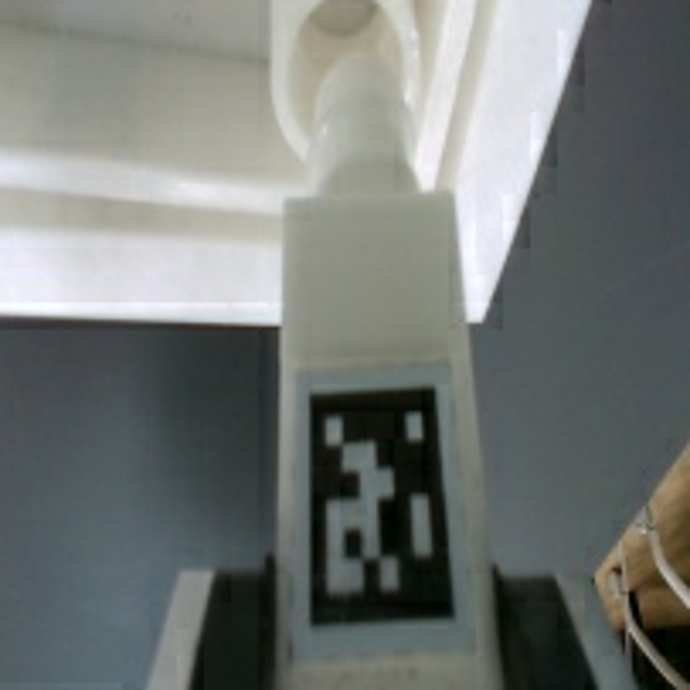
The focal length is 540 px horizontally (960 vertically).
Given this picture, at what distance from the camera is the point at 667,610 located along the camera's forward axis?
2325mm

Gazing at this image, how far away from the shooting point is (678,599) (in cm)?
229.6

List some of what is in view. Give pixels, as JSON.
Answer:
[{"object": "leg", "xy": [375, 392]}]

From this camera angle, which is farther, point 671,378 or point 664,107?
point 671,378

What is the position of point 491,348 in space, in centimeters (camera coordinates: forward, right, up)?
(22.2, 6.1, -0.1)

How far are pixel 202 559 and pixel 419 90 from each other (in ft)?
0.716

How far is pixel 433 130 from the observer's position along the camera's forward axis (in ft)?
0.424

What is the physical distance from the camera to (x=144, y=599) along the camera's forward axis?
316 millimetres

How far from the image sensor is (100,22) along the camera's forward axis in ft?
0.457

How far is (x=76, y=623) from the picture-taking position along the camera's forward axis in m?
0.325

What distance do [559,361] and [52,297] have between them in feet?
0.626

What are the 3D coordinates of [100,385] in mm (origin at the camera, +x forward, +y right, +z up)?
(216, -98, -9)

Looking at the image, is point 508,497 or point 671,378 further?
point 508,497

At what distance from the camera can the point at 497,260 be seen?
150 mm

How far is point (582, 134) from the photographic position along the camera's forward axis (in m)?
0.171

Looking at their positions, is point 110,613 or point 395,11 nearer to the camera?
point 395,11

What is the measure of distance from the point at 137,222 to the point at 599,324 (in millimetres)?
178

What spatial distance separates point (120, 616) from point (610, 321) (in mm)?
281
